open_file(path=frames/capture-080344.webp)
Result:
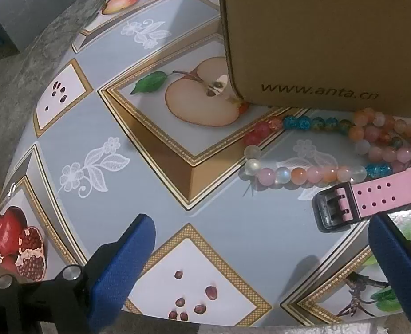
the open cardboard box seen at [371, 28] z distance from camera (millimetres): 99
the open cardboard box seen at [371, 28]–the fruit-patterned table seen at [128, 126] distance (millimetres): 170
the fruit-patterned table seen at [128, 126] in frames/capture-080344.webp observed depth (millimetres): 196
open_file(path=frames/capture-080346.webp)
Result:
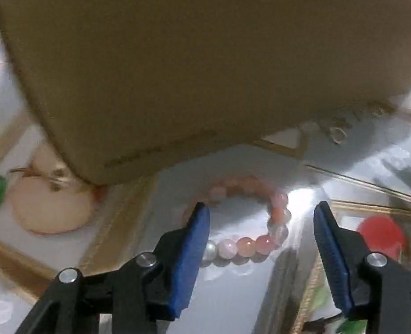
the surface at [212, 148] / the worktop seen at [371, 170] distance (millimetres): 109
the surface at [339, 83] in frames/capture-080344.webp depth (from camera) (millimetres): 141
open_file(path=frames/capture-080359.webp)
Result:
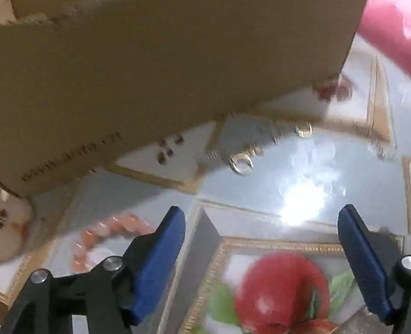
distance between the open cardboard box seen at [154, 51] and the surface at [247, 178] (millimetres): 94
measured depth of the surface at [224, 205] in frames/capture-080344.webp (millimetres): 159
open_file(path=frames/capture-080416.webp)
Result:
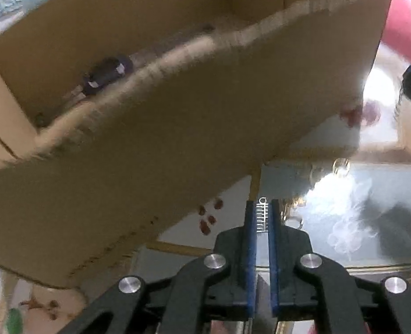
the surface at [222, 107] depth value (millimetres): 123
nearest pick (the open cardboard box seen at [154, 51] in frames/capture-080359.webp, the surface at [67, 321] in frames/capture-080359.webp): surface at [67, 321] in frames/capture-080359.webp
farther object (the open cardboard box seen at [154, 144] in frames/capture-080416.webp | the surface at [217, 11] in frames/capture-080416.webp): surface at [217, 11] in frames/capture-080416.webp
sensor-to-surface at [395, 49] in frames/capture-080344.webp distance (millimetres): 105
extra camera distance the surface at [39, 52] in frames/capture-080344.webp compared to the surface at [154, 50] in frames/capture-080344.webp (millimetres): 885
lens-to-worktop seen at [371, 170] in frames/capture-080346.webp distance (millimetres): 160
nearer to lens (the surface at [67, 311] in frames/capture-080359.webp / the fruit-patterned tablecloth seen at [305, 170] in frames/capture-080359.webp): surface at [67, 311] in frames/capture-080359.webp
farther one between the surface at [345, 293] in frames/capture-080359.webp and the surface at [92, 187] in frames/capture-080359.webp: surface at [92, 187] in frames/capture-080359.webp
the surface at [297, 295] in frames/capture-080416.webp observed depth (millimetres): 69
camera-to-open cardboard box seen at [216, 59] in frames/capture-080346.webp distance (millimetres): 95
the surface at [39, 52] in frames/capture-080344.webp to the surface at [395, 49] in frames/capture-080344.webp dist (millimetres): 1482
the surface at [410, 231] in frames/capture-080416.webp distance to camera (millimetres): 141
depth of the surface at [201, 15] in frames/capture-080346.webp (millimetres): 75
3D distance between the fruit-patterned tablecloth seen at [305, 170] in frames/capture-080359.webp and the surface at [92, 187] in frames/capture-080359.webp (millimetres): 141
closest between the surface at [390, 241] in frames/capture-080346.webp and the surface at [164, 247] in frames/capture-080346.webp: surface at [164, 247] in frames/capture-080346.webp
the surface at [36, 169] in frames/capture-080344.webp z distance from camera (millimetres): 197
